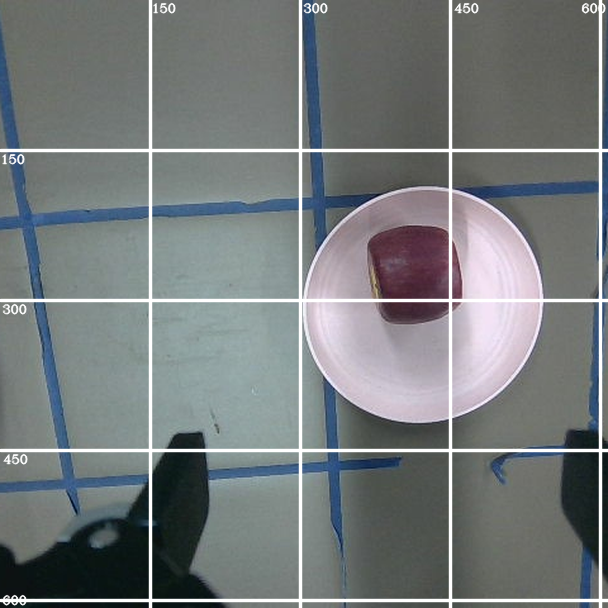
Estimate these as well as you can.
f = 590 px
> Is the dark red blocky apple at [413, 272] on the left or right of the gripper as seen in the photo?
right
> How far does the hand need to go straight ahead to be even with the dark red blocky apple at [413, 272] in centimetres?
27.3
